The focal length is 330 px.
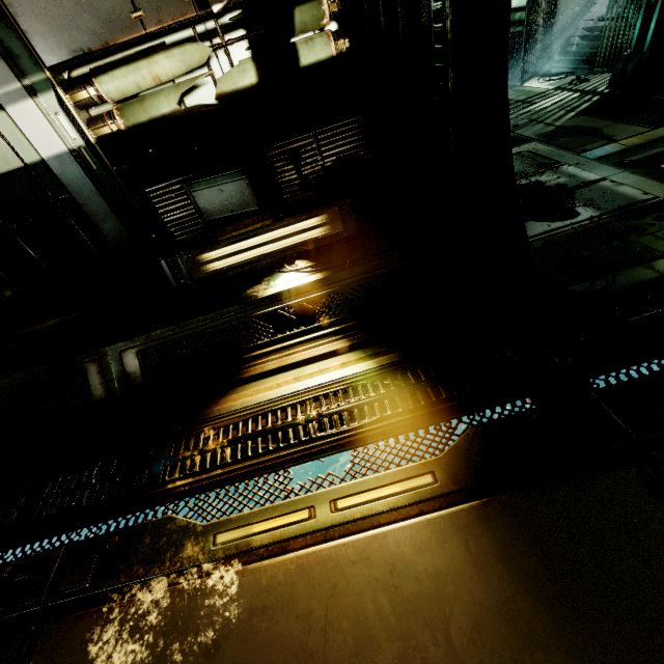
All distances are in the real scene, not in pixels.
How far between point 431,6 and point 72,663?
193 inches

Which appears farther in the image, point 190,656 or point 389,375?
point 389,375

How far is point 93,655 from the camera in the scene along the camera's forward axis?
5.86 feet

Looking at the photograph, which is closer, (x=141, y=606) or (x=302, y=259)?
(x=141, y=606)

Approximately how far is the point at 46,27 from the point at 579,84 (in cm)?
1148

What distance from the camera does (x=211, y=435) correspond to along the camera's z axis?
8.65 ft

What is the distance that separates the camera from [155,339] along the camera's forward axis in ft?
10.4

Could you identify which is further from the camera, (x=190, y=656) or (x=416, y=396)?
(x=416, y=396)

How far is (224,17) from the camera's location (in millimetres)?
3352

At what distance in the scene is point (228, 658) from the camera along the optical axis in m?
1.63

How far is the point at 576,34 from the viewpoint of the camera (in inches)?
405

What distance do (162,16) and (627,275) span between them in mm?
4771

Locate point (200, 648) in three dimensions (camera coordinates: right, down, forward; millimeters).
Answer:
(-667, 1612, 1688)

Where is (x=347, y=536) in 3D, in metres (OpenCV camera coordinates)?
(0.09, 1.16, 1.89)

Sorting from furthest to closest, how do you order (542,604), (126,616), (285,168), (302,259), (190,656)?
(285,168)
(302,259)
(126,616)
(190,656)
(542,604)

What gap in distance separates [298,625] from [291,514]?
1.68 ft

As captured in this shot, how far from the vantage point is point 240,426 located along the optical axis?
2.62 meters

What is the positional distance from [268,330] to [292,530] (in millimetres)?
1715

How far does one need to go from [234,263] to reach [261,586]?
287 centimetres

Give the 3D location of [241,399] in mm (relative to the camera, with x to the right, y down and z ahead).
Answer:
(-780, 584, 2854)

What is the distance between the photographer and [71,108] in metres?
3.44

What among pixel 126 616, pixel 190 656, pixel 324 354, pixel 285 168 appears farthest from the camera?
pixel 285 168

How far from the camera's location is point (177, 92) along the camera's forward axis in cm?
344
